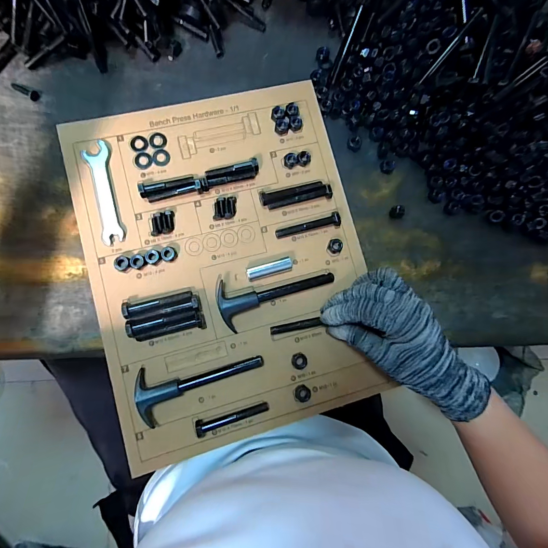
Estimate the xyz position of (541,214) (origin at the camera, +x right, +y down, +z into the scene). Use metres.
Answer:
(0.318, -0.073, 0.374)

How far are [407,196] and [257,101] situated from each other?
0.712ft

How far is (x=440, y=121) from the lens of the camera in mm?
356

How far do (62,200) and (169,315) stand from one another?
17.5 centimetres

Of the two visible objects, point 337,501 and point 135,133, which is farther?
point 135,133

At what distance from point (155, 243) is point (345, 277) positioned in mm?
217

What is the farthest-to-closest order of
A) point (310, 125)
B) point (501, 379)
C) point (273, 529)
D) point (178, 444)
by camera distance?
point (501, 379) > point (310, 125) > point (178, 444) > point (273, 529)

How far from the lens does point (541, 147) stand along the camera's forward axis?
1.213ft

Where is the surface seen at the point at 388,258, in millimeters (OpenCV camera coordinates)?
(136, -21, 374)

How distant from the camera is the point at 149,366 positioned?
1.077 feet

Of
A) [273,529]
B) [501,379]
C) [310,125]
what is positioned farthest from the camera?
[501,379]

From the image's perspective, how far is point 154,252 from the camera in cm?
33.0

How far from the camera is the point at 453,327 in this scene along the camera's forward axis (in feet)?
1.23

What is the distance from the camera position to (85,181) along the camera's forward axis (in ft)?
1.09

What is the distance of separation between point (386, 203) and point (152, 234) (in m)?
0.28

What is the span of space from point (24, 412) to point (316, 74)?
1.28 metres

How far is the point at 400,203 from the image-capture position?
0.38 meters

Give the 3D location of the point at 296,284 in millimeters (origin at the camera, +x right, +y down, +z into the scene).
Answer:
(24, 10, 350)

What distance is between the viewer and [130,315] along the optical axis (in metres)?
0.32

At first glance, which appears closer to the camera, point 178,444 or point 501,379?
point 178,444

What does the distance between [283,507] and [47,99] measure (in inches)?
18.02

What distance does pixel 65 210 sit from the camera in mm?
332

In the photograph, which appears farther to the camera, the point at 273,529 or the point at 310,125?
the point at 310,125
